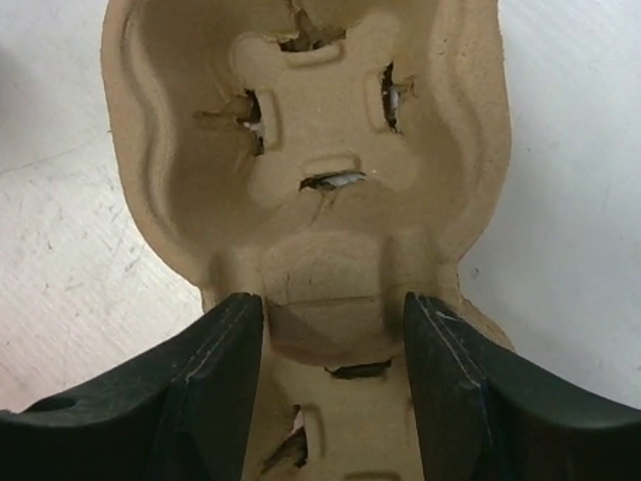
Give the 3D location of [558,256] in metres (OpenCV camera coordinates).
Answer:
(0.085, 0.006, 0.195)

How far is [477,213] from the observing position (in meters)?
0.137

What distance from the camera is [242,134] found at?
181mm

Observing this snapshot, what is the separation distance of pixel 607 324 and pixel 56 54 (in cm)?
24.0

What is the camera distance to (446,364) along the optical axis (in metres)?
0.100

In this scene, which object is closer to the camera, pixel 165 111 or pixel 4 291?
pixel 165 111

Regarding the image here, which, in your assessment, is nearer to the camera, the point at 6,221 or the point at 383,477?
the point at 383,477

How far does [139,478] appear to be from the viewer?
64 millimetres

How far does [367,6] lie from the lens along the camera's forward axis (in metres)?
0.165

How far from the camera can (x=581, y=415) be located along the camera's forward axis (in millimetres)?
69

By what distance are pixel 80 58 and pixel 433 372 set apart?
0.638 ft

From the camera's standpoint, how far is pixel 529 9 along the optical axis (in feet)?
0.617

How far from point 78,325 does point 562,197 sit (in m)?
0.202

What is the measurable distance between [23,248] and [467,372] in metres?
0.215

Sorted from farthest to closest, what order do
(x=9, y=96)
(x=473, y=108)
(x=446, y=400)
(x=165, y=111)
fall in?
(x=9, y=96) → (x=165, y=111) → (x=473, y=108) → (x=446, y=400)

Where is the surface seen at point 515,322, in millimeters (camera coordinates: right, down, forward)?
(71, 30, 201)

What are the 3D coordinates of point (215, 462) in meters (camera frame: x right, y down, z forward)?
(-0.019, 0.040, 0.101)

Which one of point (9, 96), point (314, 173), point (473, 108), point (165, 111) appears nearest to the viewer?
point (473, 108)

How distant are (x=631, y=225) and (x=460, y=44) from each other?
0.103m

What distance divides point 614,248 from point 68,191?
0.215 metres

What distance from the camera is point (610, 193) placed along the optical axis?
0.189 metres

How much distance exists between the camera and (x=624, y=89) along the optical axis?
18.4cm

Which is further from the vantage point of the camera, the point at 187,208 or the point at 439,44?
the point at 187,208
